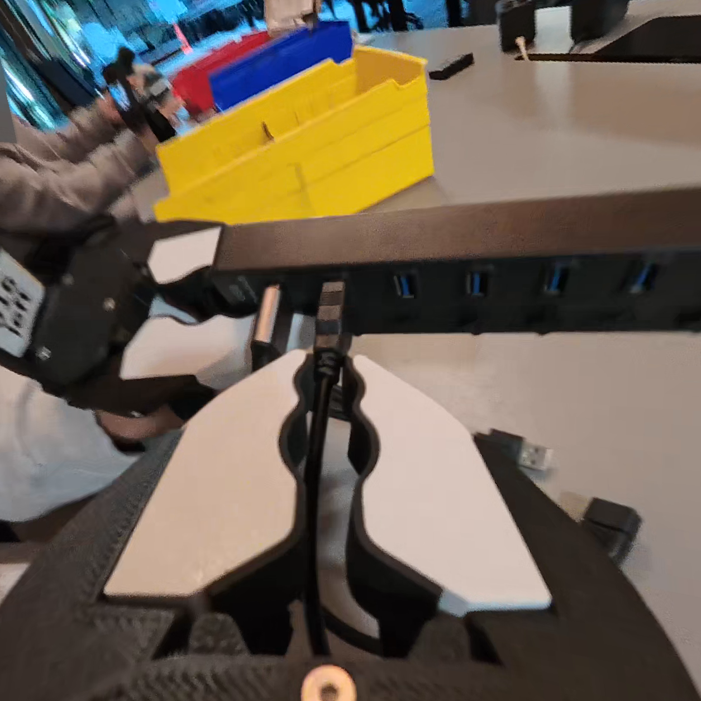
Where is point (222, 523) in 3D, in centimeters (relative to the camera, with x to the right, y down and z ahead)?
(-2.2, 2.9, 7.2)

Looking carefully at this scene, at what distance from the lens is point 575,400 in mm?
246

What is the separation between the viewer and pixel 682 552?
0.18 metres

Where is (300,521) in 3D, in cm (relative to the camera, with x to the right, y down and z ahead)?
(-0.9, 2.9, 7.3)

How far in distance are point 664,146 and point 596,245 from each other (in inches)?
13.93

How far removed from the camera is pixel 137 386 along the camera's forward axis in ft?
0.59

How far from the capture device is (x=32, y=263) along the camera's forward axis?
3.003ft

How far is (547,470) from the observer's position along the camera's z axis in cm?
22.2

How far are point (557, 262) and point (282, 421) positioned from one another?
9.0cm

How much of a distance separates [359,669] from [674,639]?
17.4 centimetres

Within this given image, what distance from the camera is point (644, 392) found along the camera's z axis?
0.24 metres

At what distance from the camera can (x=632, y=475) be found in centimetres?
20.8

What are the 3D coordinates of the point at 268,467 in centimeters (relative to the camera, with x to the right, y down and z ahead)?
(-1.6, 2.3, 8.4)

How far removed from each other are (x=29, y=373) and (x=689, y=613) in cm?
30.2

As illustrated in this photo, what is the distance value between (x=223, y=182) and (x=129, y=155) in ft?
2.29

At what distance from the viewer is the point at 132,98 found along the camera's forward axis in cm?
95.8

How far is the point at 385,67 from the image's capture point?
1.706ft

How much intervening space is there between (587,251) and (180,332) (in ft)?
0.48
